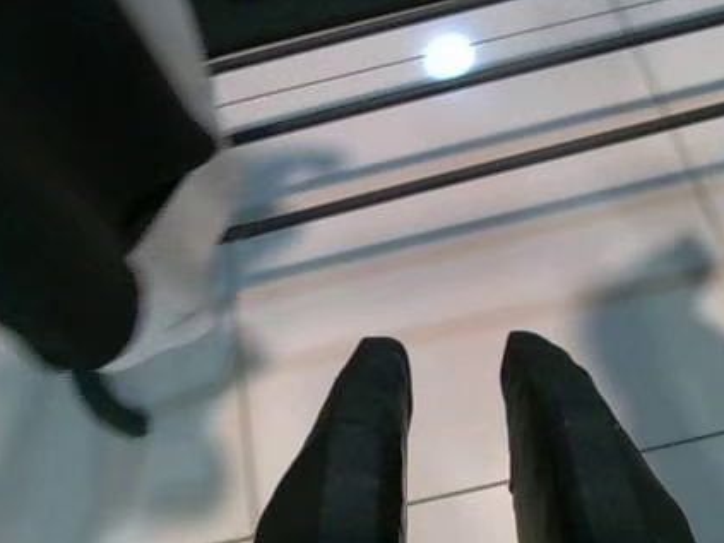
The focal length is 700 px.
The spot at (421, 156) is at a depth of 0.81 m.
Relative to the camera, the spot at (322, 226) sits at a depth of 0.80 m.
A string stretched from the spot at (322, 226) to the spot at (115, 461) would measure 0.34 m.
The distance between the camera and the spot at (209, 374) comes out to 0.77 m.
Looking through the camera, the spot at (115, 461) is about 0.75 m away.
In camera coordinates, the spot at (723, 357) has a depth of 0.66 m.
